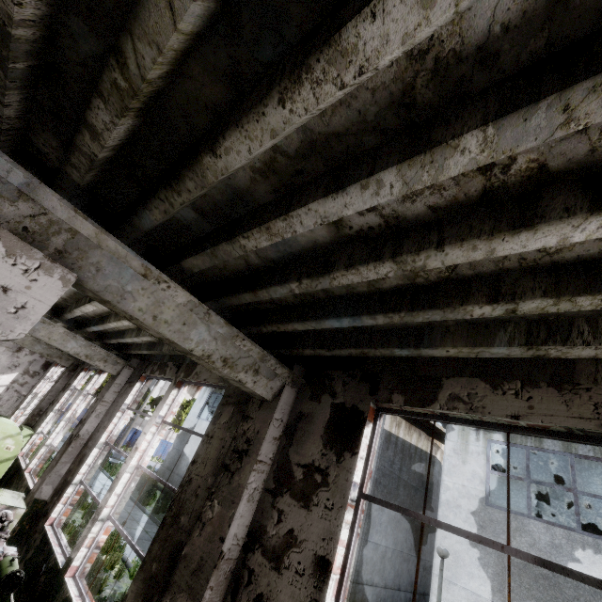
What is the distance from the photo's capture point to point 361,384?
328cm

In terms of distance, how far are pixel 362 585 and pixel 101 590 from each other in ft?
29.5

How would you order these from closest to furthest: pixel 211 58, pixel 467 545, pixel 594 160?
pixel 594 160 < pixel 211 58 < pixel 467 545

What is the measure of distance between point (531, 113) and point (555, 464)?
20.7m

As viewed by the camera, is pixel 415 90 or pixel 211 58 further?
pixel 211 58

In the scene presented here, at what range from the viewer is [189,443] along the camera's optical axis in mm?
21250

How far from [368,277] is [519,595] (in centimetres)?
1162

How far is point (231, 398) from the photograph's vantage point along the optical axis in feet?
14.9

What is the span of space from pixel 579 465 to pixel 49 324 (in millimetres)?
22106

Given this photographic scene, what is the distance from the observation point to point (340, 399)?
3.34m

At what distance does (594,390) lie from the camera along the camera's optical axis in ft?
6.82

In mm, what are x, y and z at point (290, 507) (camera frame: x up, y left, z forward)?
(-2010, 105, 2930)

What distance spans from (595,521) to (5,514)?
28.5m

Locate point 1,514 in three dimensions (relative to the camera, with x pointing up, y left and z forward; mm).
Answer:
(-3030, 4242, 4262)

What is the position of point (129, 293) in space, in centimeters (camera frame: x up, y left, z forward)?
(6, 147, 257)

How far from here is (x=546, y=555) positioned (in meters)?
8.31

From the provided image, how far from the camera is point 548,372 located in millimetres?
2285

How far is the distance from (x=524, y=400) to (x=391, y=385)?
3.59 feet

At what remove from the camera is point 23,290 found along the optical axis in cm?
202

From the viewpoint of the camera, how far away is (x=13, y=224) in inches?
82.7

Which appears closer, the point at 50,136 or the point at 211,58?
the point at 211,58

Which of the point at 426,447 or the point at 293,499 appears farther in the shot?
the point at 426,447

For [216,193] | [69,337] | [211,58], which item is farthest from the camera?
[69,337]
